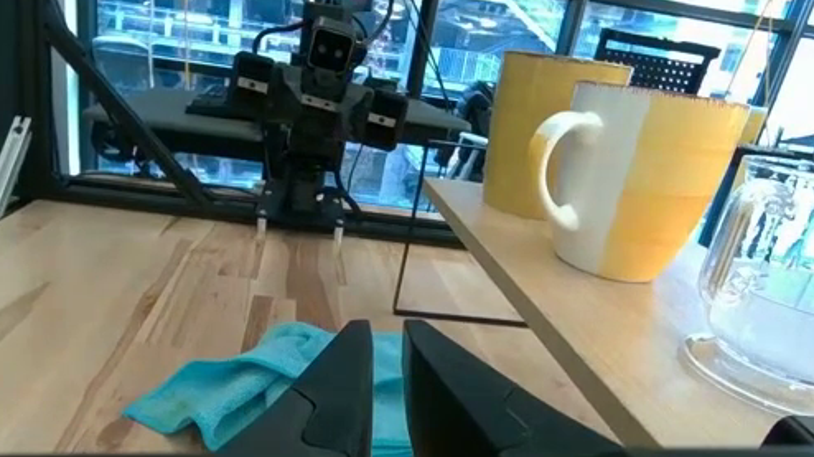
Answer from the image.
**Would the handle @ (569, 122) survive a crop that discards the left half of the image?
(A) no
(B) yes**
B

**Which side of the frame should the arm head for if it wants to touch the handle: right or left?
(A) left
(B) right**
B

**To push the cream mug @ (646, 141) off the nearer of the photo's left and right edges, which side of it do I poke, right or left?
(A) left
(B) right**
A

